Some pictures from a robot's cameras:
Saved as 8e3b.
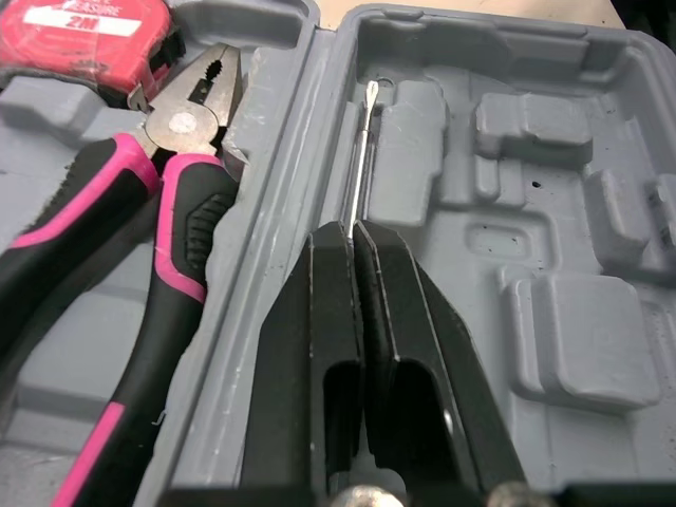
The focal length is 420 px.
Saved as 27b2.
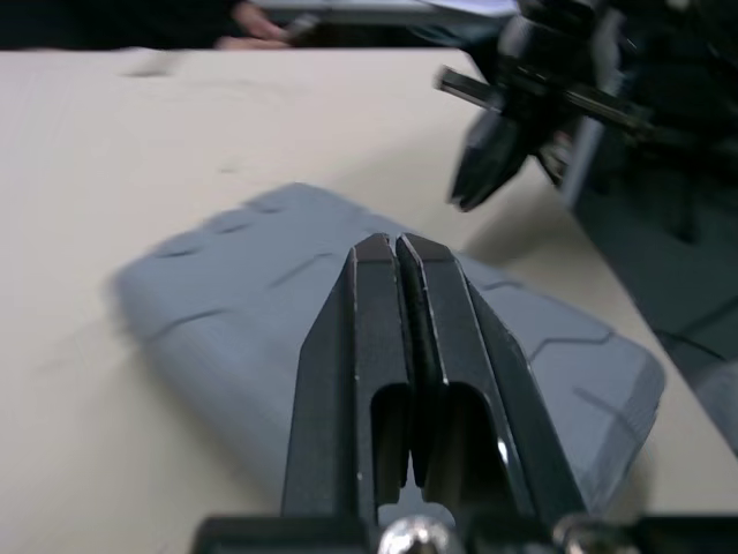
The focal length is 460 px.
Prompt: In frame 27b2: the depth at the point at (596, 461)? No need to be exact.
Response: Approx. 12 centimeters.

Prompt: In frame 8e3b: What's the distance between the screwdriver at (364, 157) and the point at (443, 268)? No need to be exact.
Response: Approx. 4 centimeters.

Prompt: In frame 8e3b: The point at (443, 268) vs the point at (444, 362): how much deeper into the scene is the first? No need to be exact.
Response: Approx. 6 centimeters.

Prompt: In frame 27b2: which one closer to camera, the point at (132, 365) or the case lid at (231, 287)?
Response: The case lid at (231, 287).

